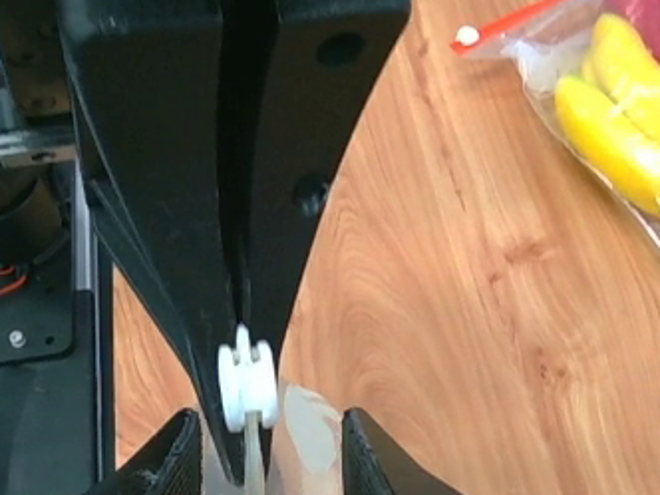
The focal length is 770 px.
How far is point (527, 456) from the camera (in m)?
0.45
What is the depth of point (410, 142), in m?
0.57
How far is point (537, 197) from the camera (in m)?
0.54
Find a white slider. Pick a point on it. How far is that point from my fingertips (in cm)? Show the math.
Where the fingertips would meet: at (272, 434), depth: about 14.9 cm
White slider: at (249, 372), depth: about 16.0 cm
Ahead = object depth - fingertip depth = 16.0 - 14.9 = 1.1 cm
Right of the fingertips: about -0.5 cm
Down from the fingertips: about -1.1 cm
Total distance = sqrt(ahead^2 + right^2 + down^2) = sqrt(1.1^2 + (-0.5)^2 + (-1.1)^2) = 1.6 cm
